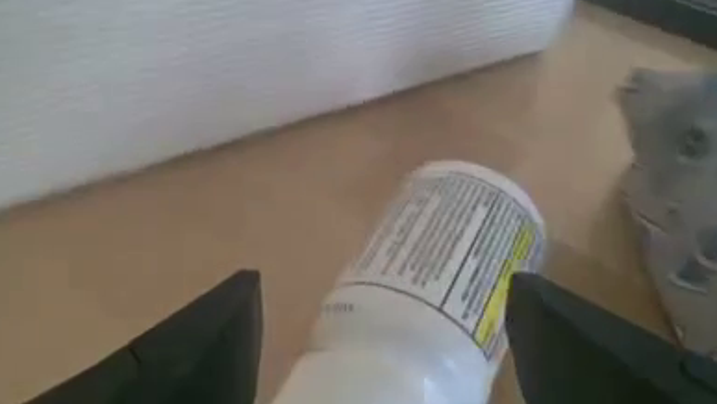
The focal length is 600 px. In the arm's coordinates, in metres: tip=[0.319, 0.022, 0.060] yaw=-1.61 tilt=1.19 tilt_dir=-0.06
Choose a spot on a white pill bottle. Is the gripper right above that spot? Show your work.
White pill bottle: at (419, 319)
Spot straight below the gripper: (375, 395)
Gap right in the picture ≈ 0.010 m
Gap up in the picture ≈ 0.017 m
Picture right, in the arm's axes = (cos(yaw), sin(yaw)) = (cos(-1.61), sin(-1.61)) = (-0.039, -0.999)
Picture up, in the arm's axes = (-sin(yaw), cos(yaw)) = (0.999, -0.039)
Move = gap right × picture right + gap up × picture up = 0.010 × (-0.039, -0.999) + 0.017 × (0.999, -0.039) = (0.017, -0.011) m
New position = tip + move = (0.319, 0.022) + (0.017, -0.011) = (0.336, 0.011) m
Distance to move = √(0.017² + (-0.011)²) = 0.02025 m
Lined up (within 0.02 m)? 0.02025 ≥ 0.02, so no
